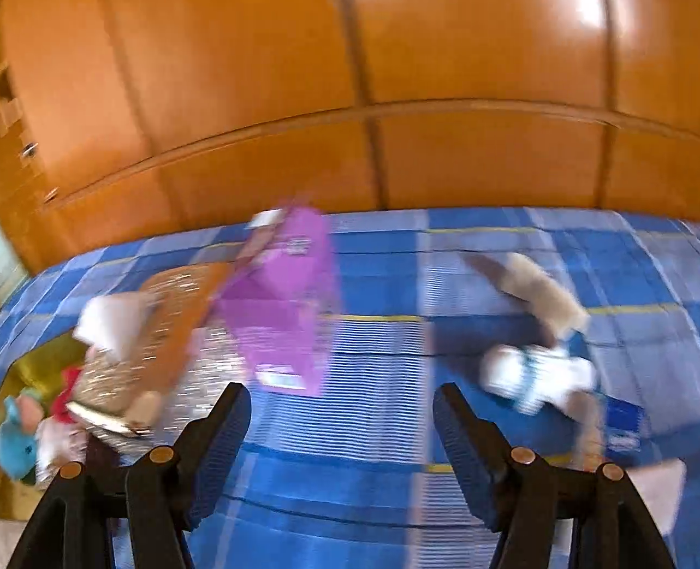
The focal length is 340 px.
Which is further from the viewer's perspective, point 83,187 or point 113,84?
point 83,187

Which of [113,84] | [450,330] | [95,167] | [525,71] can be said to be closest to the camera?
[450,330]

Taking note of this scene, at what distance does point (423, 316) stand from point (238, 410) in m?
0.251

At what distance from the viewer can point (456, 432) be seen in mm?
87

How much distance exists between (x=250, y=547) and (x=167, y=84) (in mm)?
629

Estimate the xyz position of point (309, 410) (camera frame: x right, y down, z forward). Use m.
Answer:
(-0.034, 0.105, 0.264)

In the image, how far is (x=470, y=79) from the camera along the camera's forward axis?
380 millimetres

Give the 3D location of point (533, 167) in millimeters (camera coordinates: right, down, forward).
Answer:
(288, -184, 445)

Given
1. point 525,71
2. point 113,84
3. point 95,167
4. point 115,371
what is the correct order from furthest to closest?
point 95,167
point 113,84
point 525,71
point 115,371

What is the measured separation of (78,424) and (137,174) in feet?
1.678

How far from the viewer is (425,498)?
0.193 meters

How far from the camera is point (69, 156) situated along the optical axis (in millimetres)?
518

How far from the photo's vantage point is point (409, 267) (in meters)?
0.388

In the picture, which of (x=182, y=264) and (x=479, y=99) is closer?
(x=479, y=99)

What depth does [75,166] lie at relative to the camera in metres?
0.536

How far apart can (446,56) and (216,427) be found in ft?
1.584

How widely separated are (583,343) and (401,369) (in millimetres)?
185

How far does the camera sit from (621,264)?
0.331m

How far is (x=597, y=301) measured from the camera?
0.297 metres

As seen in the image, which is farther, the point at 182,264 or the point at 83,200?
the point at 83,200

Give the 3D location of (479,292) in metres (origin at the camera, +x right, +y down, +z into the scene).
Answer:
(0.139, 0.008, 0.339)

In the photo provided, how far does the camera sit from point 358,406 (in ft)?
0.856

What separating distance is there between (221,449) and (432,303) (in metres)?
0.285
